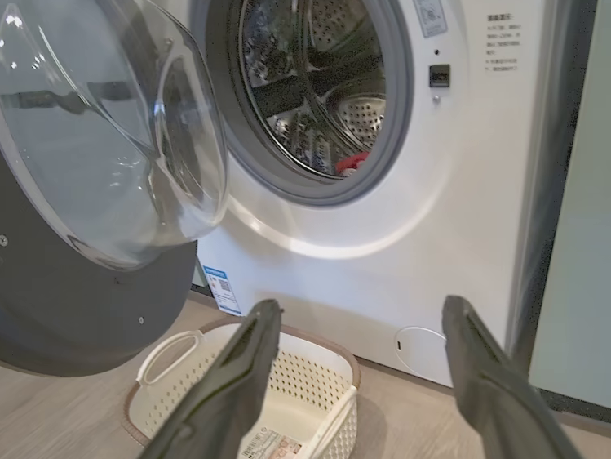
Q: How far off is the punched steel drum at column 317, row 74 from the point at column 452, row 214?
A: 493 mm.
Q: How far off is the point at column 373, row 398 from the point at column 527, row 212?
A: 395 mm.
Q: How far off is the point at column 532, row 185 from the point at column 563, row 274?
A: 111 mm.
Q: How far off is the point at column 17, row 458 from the point at column 403, row 305?
A: 677 mm.
Q: Compared with the point at column 527, row 212, is the punched steel drum at column 317, row 74 closer to the camera?
A: No.
Q: Tell me how far into the scene the point at column 403, row 305 sits, measured from the camera.
A: 561 mm.
Q: Report the depth value at the point at column 532, row 185.
A: 377 mm.
